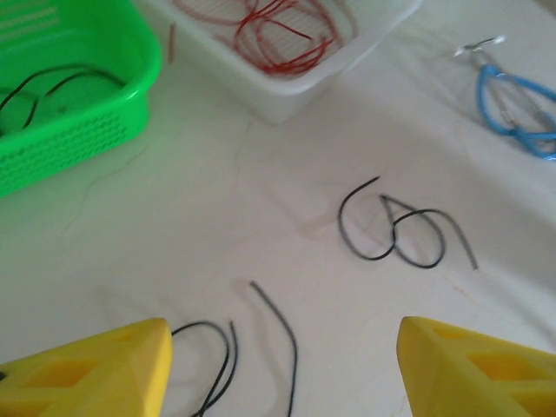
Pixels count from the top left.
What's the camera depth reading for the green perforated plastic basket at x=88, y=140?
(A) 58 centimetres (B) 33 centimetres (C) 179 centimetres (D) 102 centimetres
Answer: B
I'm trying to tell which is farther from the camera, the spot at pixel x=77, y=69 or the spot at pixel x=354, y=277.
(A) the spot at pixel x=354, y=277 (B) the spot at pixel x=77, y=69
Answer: B
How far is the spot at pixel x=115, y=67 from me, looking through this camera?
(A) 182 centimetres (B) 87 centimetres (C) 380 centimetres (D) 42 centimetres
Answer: D
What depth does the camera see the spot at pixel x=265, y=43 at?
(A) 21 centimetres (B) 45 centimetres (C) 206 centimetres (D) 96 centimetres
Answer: B
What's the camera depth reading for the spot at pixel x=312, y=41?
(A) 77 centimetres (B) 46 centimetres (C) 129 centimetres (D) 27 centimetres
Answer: B
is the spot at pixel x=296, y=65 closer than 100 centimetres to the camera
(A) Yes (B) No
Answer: A
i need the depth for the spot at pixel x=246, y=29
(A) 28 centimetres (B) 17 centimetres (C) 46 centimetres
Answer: C
